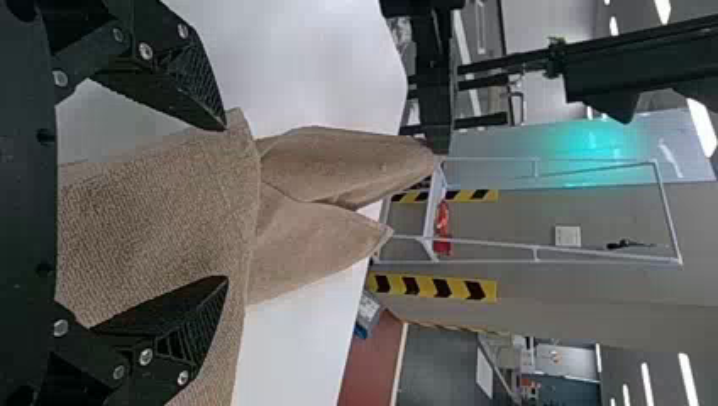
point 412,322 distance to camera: 2.84 m
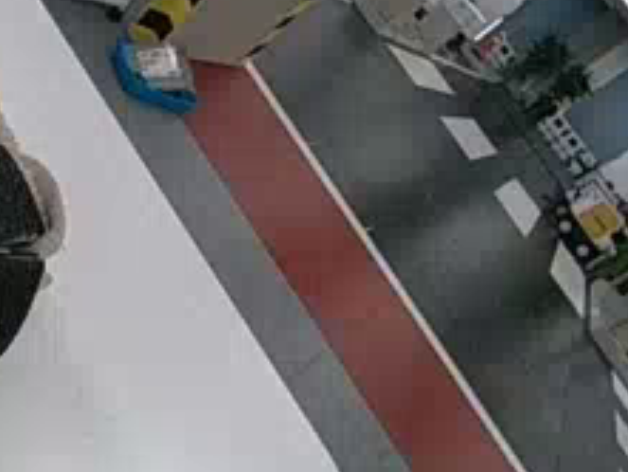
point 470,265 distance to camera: 4.23 m
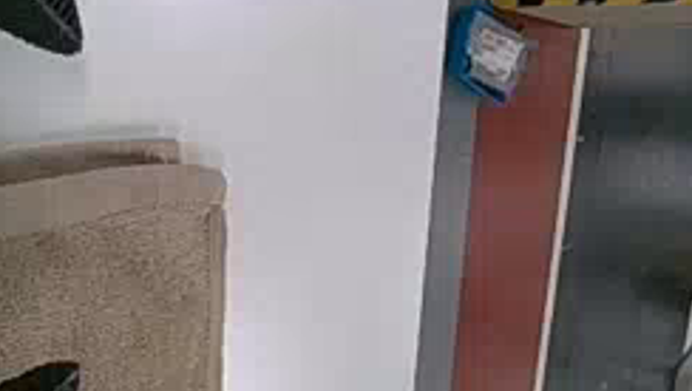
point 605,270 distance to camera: 3.56 m
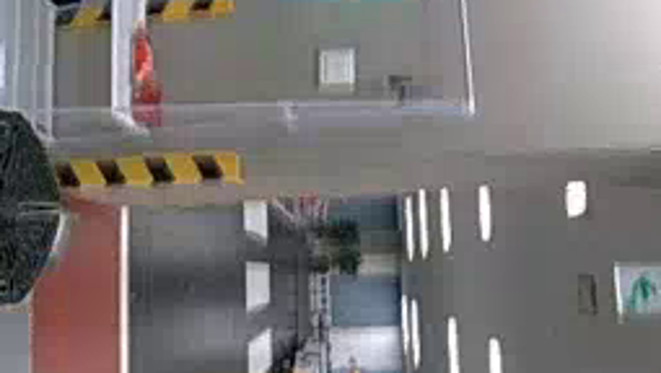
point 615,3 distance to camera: 2.04 m
